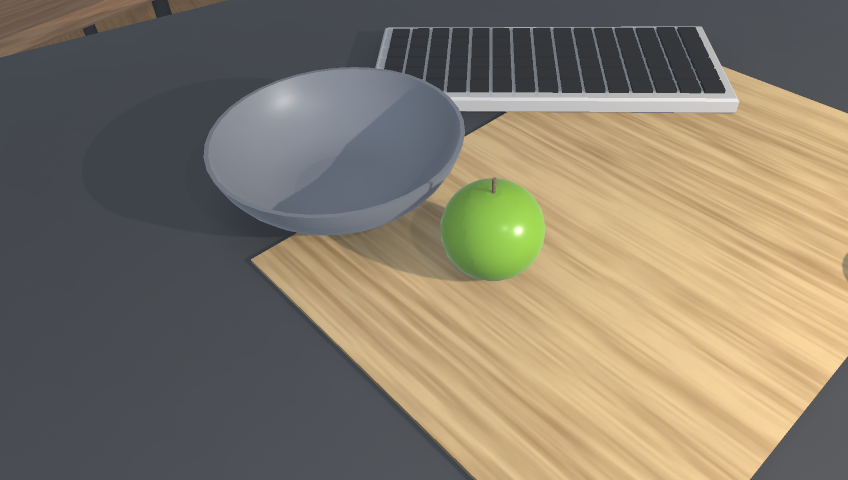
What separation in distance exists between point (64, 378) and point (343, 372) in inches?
6.31

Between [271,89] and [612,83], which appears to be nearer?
[271,89]

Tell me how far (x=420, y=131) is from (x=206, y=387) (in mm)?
242

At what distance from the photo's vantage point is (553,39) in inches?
24.20

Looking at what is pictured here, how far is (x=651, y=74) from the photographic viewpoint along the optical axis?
0.56 meters

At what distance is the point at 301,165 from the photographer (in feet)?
1.66

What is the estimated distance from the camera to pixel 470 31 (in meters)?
0.63

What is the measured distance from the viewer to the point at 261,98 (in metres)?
0.50

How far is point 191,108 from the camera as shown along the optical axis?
0.58 m

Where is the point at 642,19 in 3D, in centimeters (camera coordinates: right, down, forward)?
(22.2, -22.4, 67.4)

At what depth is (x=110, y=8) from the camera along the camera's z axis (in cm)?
111.8

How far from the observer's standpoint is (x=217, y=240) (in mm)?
459

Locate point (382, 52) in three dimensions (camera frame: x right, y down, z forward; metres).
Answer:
(-0.038, -0.172, 0.610)

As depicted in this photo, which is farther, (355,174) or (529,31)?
(529,31)

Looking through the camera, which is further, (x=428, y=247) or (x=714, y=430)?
(x=428, y=247)

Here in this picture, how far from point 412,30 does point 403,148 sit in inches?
7.37

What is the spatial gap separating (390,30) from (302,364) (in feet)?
1.25

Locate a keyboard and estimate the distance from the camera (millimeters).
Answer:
(565, 68), 570 millimeters
